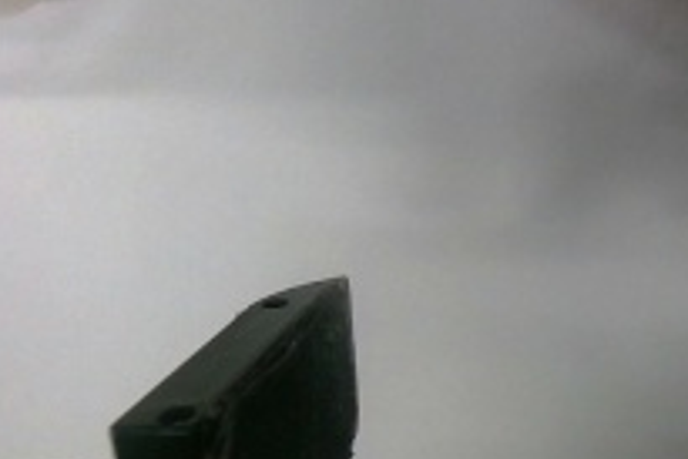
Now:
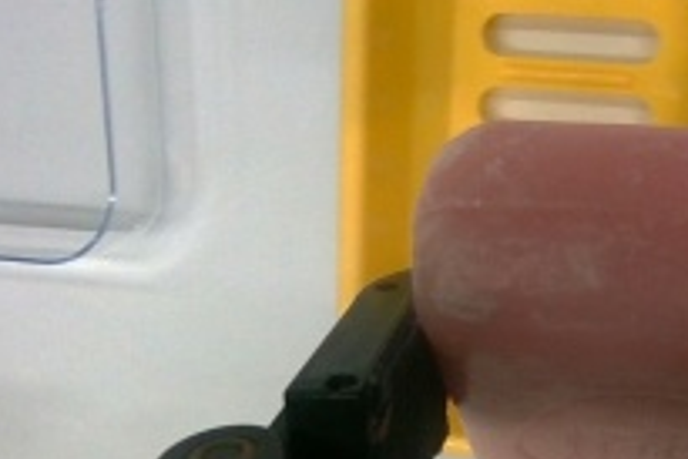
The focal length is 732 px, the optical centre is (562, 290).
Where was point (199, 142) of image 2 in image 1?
out of view
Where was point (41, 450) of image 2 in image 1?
out of view
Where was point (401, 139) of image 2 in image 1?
out of view
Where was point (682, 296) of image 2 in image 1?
moved
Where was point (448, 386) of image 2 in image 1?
on the gripper
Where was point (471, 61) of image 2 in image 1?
out of view
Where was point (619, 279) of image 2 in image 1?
moved
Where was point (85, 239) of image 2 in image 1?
out of view
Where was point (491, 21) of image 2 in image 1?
out of view
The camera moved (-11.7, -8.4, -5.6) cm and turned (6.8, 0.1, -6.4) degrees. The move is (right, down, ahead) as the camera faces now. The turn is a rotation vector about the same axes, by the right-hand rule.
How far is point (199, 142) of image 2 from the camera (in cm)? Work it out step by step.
Same point in image 1: out of view, so can't triangulate
Estimated depth ≈ 20.6 cm
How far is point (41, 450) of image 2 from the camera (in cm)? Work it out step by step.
Same point in image 1: out of view, so can't triangulate
Estimated depth ≈ 23.6 cm
